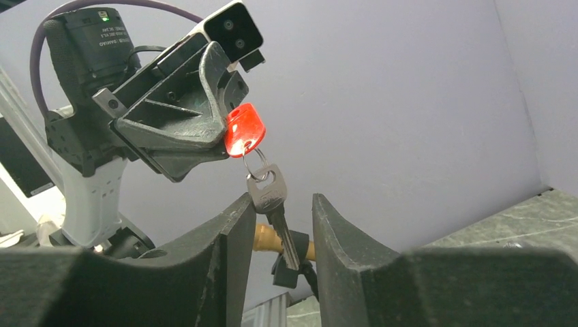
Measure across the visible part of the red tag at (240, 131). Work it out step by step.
Real span ≈ 2.1 cm
Edge pixels: (224, 140), (261, 120)
Apparent span = √((261 − 224)² + (140 − 120)²) = 42 px
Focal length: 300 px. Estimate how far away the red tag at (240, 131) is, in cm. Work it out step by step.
Distance = focal length × real span ÷ apparent span = 300 × 2.1 ÷ 42 = 15.0 cm
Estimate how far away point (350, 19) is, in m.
0.628
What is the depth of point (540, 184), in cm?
73.7
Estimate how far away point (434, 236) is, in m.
0.757
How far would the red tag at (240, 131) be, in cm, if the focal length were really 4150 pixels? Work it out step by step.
Distance = focal length × real span ÷ apparent span = 4150 × 2.1 ÷ 42 = 207.5 cm
